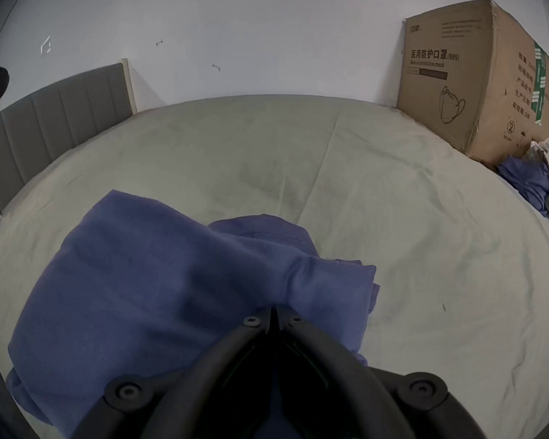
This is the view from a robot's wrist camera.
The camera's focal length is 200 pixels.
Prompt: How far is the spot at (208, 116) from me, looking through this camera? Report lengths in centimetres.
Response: That's 53.3 centimetres.

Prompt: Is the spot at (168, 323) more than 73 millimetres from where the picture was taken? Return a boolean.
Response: true

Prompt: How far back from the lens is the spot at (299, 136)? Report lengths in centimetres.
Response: 36.0 centimetres from the camera.

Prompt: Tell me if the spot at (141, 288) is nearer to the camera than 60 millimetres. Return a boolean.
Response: false

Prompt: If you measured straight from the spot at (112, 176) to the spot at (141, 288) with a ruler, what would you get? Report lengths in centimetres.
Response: Best guess: 28.4 centimetres.

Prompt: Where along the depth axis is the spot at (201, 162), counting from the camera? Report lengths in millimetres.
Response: 286 millimetres, roughly.

